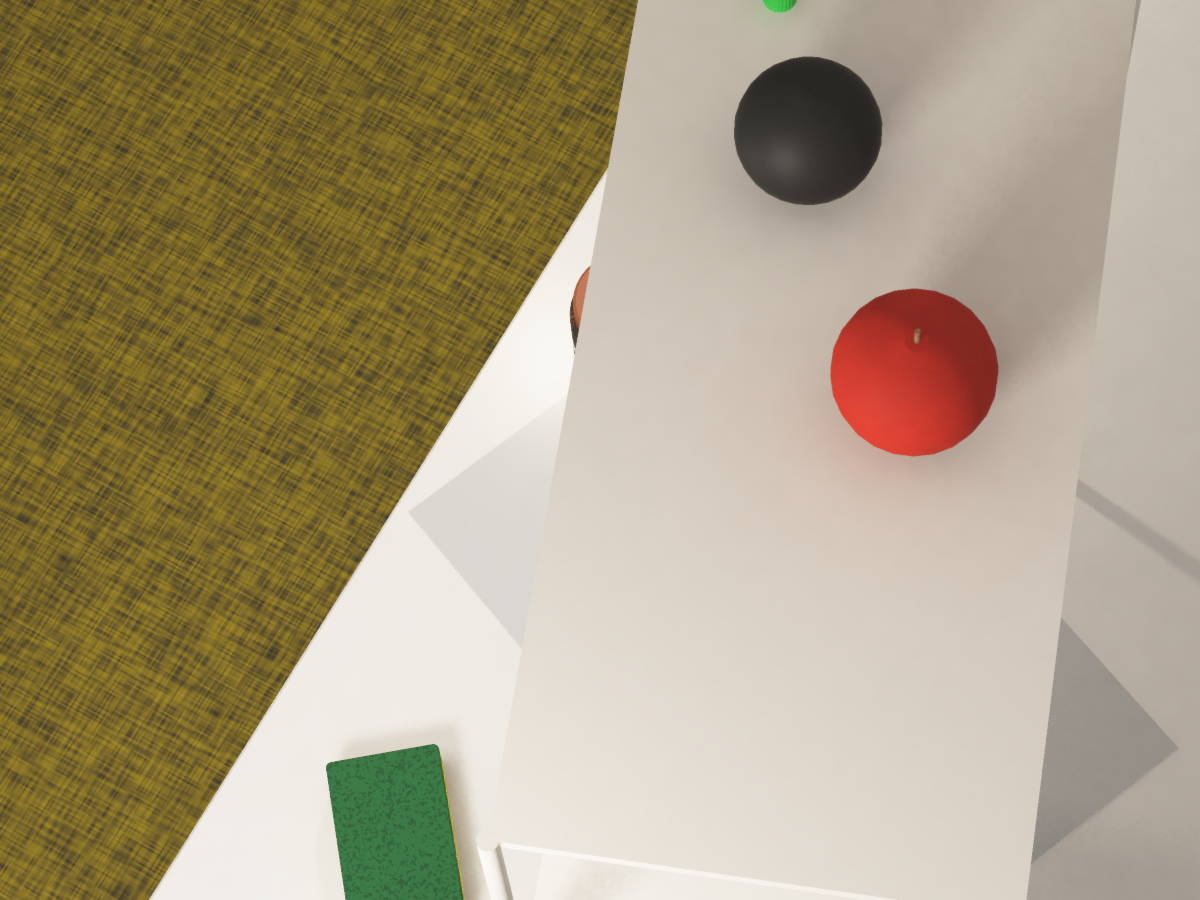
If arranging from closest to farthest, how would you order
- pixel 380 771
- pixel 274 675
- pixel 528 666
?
pixel 528 666 < pixel 380 771 < pixel 274 675

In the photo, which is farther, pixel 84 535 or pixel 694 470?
pixel 84 535

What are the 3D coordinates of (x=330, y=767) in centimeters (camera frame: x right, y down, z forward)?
(-16.7, 19.6, 228.3)

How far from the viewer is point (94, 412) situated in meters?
3.100

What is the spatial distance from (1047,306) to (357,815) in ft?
2.500

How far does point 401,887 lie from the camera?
2.252 meters

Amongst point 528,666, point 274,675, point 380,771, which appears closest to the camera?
point 528,666

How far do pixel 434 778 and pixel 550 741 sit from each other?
696mm

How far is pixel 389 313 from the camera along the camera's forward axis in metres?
3.123

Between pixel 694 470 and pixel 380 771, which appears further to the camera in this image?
pixel 380 771

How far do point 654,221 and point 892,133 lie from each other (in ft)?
0.385

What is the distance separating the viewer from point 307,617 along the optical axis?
302.2 cm

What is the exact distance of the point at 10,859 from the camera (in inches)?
116.32

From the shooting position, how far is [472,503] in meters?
2.383

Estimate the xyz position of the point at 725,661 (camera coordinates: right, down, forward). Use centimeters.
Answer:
(5.4, 9.2, 160.1)

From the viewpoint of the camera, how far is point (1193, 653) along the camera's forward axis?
232.4 centimetres

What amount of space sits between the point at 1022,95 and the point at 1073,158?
39 mm

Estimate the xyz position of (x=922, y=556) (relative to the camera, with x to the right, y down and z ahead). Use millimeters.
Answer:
(141, 47, 1615)

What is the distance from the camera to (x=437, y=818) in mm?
2267

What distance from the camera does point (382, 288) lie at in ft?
10.276

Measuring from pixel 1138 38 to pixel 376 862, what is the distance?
2.508 ft

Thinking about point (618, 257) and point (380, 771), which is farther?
point (380, 771)

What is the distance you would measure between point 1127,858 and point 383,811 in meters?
0.459
